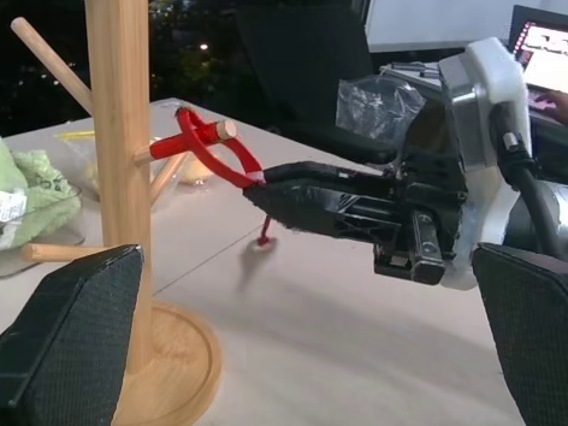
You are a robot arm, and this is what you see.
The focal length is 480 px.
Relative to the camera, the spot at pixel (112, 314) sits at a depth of 83 millimetres.
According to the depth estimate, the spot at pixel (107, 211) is 271 millimetres from the camera.
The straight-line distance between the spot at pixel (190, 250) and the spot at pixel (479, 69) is 355 millimetres.
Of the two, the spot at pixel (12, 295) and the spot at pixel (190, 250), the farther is the spot at pixel (190, 250).
